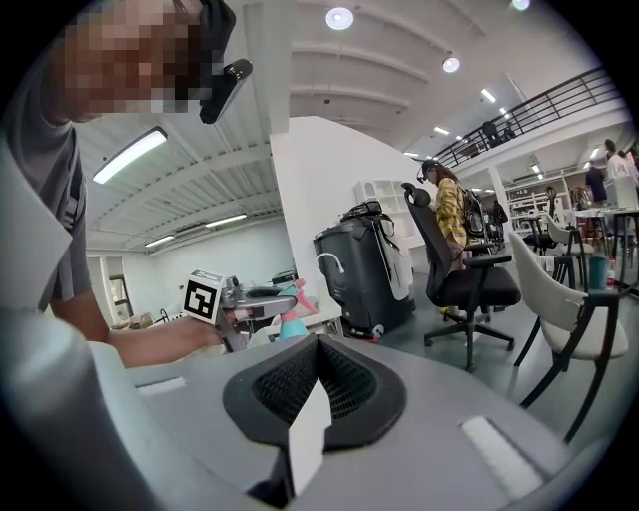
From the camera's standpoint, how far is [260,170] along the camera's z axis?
2.553m

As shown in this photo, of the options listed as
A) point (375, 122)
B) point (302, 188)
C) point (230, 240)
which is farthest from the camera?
point (375, 122)

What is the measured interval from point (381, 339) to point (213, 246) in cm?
536.5

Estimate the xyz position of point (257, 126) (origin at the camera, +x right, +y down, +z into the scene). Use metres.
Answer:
(-0.820, -1.720, 1.525)

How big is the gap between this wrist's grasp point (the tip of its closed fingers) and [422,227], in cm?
92.8

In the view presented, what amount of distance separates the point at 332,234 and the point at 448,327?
1.191 metres

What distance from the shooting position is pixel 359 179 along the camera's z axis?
103.94 inches

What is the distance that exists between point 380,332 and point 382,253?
27.67 inches

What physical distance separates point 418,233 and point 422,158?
637.3 centimetres

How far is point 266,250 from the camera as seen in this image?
480.4 centimetres

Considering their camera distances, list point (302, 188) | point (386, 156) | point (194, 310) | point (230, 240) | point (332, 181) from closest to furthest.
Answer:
point (194, 310) → point (302, 188) → point (332, 181) → point (386, 156) → point (230, 240)

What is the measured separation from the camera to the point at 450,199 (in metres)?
0.948

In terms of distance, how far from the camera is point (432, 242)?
2.502 ft

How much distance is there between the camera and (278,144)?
4.977 ft

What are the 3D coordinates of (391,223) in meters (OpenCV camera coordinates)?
(0.669, -0.316, 1.301)

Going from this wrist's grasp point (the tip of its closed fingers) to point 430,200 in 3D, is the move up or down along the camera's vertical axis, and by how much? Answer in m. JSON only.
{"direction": "up", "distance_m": 0.506}

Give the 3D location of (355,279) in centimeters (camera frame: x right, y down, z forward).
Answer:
(30.0, 18.9, 121.8)

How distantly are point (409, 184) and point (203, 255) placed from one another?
5.758 metres

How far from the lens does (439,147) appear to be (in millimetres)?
4787

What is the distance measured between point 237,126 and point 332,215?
194.4cm

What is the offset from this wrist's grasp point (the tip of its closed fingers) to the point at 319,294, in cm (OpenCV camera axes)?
(0.9, 19.2, 85.4)

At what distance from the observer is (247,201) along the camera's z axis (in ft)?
11.530

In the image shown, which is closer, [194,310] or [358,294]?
[194,310]

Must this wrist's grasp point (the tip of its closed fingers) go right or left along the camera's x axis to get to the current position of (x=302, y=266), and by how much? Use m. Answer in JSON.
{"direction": "left", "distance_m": 0.188}

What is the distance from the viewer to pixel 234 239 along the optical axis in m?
4.590

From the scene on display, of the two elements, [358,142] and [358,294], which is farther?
[358,142]

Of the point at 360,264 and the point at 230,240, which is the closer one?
the point at 360,264
